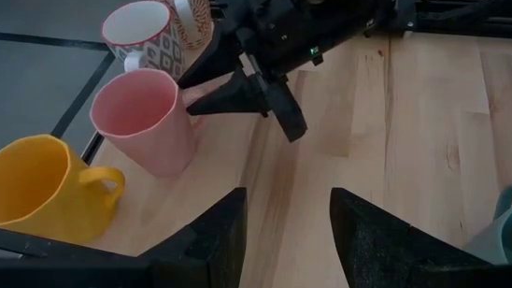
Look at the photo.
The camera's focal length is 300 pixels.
Camera directions only: what left/right, up/down and forward/back move takes the pink mug @ x=138, y=114 to the handle @ x=92, y=175?
a) 14 mm to the left, then 64 mm down, then 68 mm back
b) 14 mm to the left, then 64 mm up, then 68 mm back
-> a)
Would a finger opening of 90 mm be too small for the pink mug?
a) No
b) Yes
-> b)
